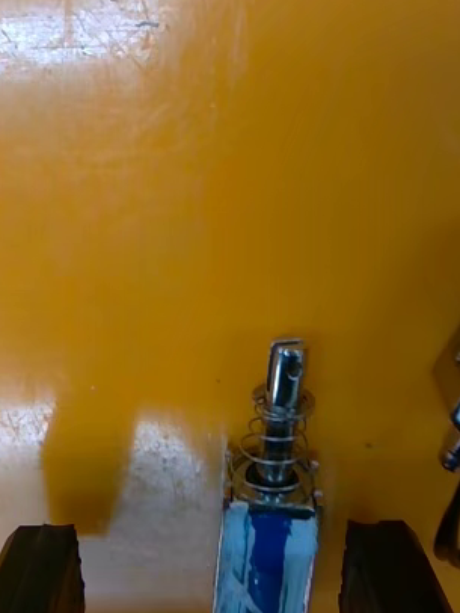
Prompt: How far away does point <138, 337> sit from the point where this was shot? Report lengths in centimeters.
Response: 9.5

Prompt: Between point <139, 551> and point <331, 21>, which is at greater depth?
Response: point <139, 551>

Prompt: What's the camera's distance to point <139, 230>? Report lengths in centimeters.
Response: 8.8

Prompt: Let me check the distance from point <139, 551> to point <385, 423>. Report lengths in centimeters.
Response: 5.2

Prompt: What's the camera depth reading for point <385, 423>? Report lengths in centimeters.
Response: 10.0

Prompt: Say whether point <367, 526> is located less than 5.1 cm from the camera that shot this. (Y/N)
Response: N

Prompt: What depth does the camera see point <29, 212> at? Report lengths in centimeters.
Response: 8.7

